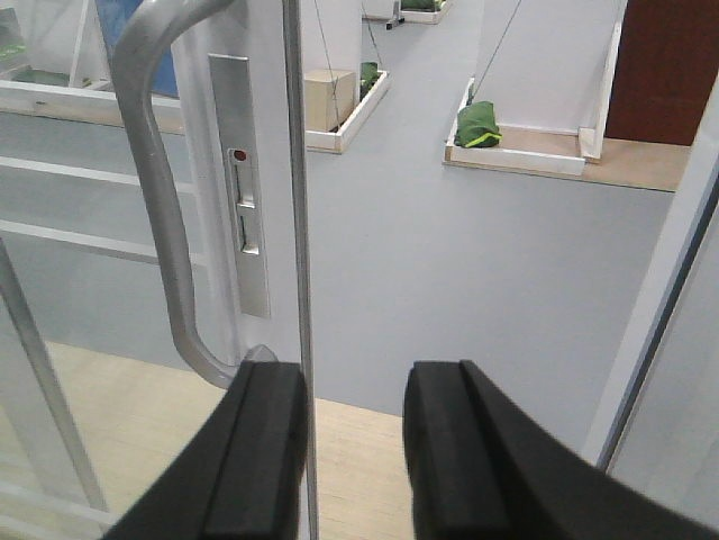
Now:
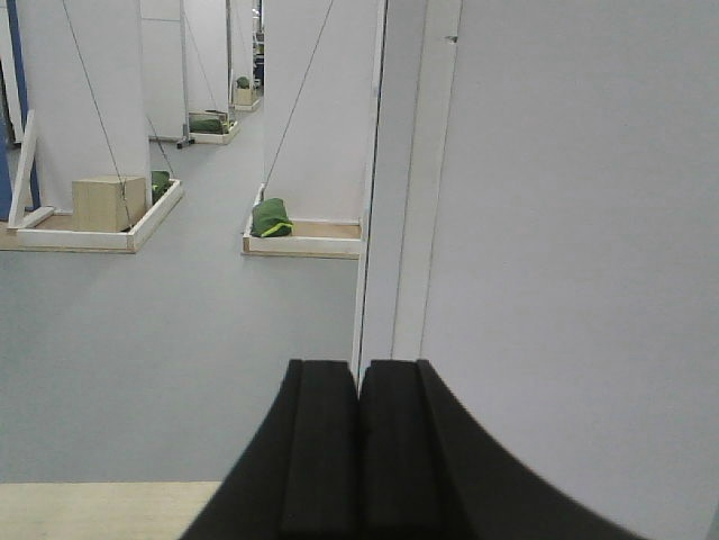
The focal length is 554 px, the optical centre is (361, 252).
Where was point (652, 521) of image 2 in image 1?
out of view
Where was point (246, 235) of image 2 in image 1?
[449, 144]
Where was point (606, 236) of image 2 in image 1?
out of view
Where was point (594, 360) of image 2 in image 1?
out of view
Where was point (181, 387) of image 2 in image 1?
[376, 309]
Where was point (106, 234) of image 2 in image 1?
[316, 133]
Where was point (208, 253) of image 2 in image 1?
[409, 160]
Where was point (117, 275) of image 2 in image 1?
[324, 176]
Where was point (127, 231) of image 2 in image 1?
[335, 130]
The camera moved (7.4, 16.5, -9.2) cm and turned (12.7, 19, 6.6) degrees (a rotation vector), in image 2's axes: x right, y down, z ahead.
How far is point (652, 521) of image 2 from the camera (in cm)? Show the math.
In image 1: out of view, so can't triangulate
Depth ≈ 66.9 cm
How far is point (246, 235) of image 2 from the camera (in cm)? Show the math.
In image 1: (449, 144)
Lens distortion: small
Corrected for the turn = (449, 144) rotated by (-12.7, -19, -6.6) degrees = (257, 270)
Shift in y = 270 - 235 = 35 px
Pixels from centre = 270 - 252 = 18 px
Depth = (focal length · move down - pixels from centre · move ahead) / shift = (554 · 16.5 - 18 · (-9.2)) / 35 = (9141 - (-165.6)) / 35 = 9306.6 / 35 = 265.9 cm
